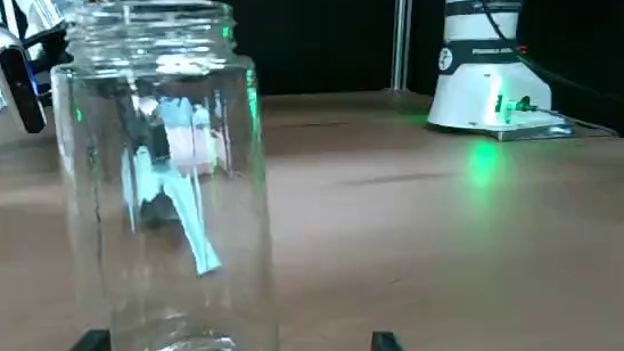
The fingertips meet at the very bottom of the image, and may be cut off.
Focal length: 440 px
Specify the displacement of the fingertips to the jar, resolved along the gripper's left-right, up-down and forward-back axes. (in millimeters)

27mm left; 78mm up; 3mm back

